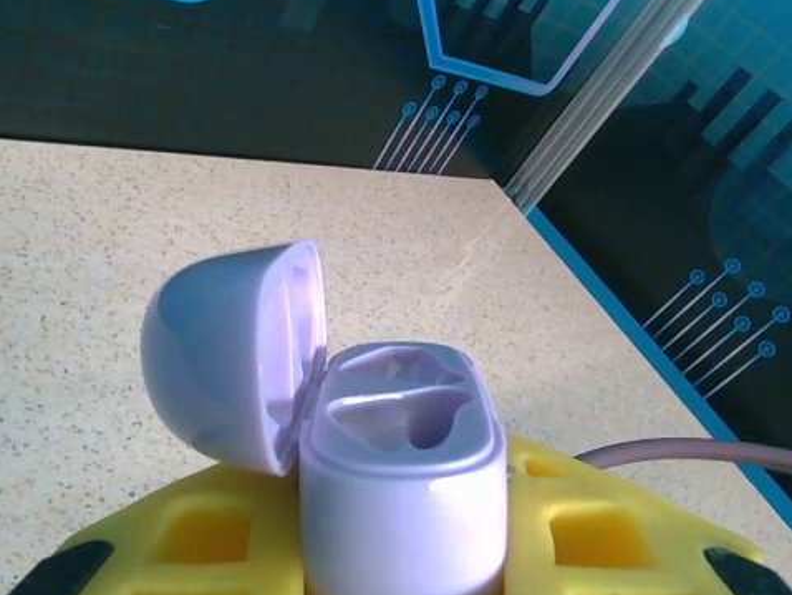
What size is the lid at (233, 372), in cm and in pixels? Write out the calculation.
Actual size ≈ 2.1 cm
Opposite edges: (233, 252), (233, 464)
Apparent size = 464 - 252 = 212 px
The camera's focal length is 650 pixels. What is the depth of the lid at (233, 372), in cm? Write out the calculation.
Distance = focal length · actual size / apparent size = 650 · 2.1 / 212 = 6.4 cm
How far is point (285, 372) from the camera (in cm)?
6.8
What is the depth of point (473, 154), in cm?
84.3
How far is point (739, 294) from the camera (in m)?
0.745
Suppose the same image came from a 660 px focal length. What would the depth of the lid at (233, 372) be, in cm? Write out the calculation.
Distance = focal length · actual size / apparent size = 660 · 2.1 / 212 = 6.5 cm
